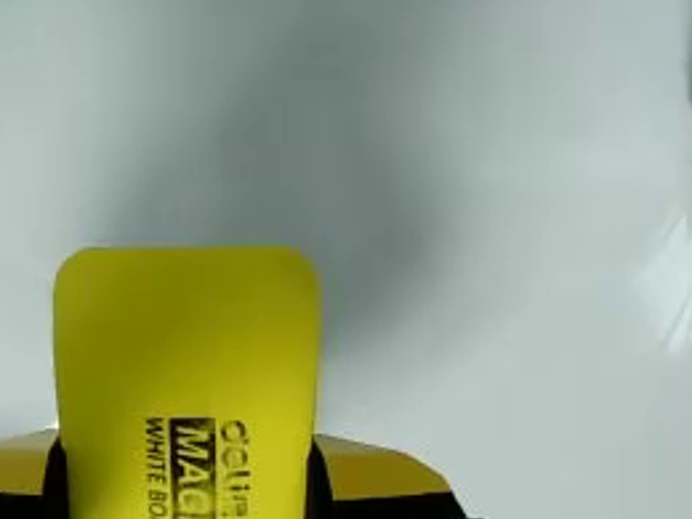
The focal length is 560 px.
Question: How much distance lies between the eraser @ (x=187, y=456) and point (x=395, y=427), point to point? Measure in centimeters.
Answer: 9.6 centimetres

